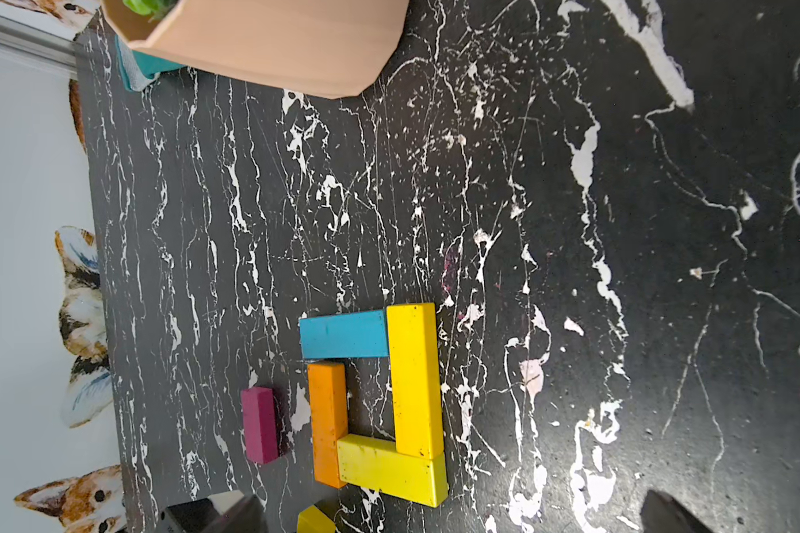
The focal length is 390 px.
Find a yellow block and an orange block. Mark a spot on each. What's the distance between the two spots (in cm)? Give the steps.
Yellow block: at (376, 467), depth ~ 26.6 cm
Orange block: at (326, 374), depth ~ 29.0 cm
Gap across the image ~ 7.0 cm
Depth gap = 29.0 - 26.6 = 2.4 cm
Distance = sqrt(gap across the image**2 + depth gap**2) = sqrt(7.0**2 + 2.4**2) = 7.4 cm
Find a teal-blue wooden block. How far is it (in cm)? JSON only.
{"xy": [349, 336], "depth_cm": 27.4}
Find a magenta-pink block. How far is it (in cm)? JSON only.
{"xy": [261, 438], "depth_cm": 34.2}
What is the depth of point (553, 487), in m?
0.213
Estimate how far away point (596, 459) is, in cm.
20.0
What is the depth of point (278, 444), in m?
0.357
